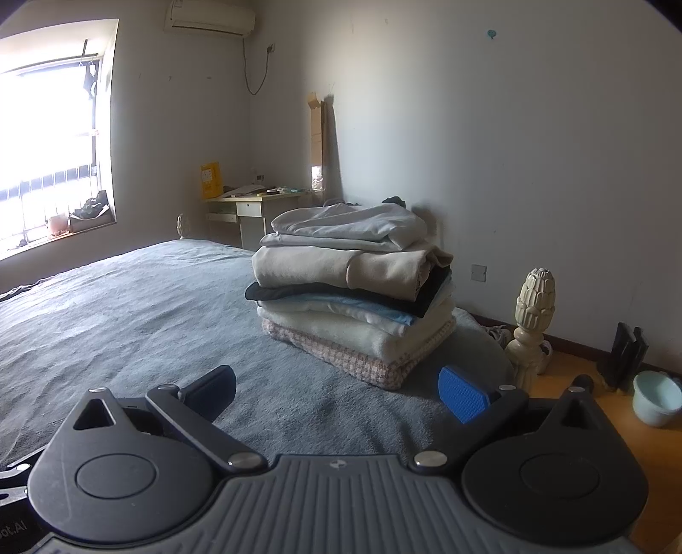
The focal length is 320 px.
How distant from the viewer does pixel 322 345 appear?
19.34 inches

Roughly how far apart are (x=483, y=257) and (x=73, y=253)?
102.15 inches

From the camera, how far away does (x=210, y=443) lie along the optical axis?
63 millimetres

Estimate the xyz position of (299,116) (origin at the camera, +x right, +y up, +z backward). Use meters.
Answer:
(-0.284, 1.252, -1.991)

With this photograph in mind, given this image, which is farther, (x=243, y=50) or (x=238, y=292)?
(x=243, y=50)

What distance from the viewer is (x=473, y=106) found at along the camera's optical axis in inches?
49.43

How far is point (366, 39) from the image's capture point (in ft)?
4.791

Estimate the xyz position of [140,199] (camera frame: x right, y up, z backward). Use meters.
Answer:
(-1.434, 0.678, -1.901)

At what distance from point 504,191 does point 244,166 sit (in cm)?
197.8

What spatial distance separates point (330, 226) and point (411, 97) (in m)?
1.445

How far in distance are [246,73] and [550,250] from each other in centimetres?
264.2

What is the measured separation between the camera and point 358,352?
43.2 cm

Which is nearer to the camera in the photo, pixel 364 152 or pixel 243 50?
pixel 364 152

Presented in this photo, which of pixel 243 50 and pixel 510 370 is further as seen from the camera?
pixel 243 50

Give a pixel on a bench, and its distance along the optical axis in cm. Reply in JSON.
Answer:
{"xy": [255, 204], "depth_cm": 182.8}

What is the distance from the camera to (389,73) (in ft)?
4.813

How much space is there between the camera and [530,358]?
1.814 ft

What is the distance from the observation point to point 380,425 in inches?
14.48
